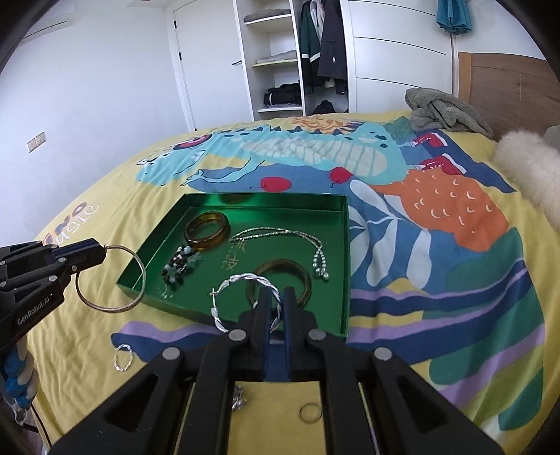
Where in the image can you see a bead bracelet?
[179,266]

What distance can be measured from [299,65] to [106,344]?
1657mm

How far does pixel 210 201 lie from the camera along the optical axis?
38.5 cm

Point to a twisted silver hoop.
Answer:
[242,280]

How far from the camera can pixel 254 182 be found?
0.438 meters

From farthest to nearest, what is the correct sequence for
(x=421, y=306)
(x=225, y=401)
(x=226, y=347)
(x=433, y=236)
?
(x=433, y=236) → (x=421, y=306) → (x=226, y=347) → (x=225, y=401)

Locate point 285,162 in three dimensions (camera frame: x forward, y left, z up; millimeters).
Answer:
(493, -19, 174)

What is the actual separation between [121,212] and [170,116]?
7.042 ft

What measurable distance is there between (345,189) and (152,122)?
227.4cm

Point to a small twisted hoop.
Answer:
[123, 357]

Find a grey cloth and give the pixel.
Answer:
[445,112]

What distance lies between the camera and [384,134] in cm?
62.7

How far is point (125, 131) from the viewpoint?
1480mm

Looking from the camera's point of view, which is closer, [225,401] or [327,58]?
[225,401]

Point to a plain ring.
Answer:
(310,413)

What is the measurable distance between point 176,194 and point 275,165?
0.798 feet

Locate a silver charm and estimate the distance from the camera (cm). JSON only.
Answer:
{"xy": [240, 399], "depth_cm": 15.7}

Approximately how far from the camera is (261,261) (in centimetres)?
28.3

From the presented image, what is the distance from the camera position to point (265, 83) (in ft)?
4.792

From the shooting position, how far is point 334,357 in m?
0.060

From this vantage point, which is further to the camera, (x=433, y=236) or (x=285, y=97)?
(x=285, y=97)

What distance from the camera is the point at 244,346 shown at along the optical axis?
70mm

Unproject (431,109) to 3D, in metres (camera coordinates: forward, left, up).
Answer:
(0.465, -0.497, 0.408)
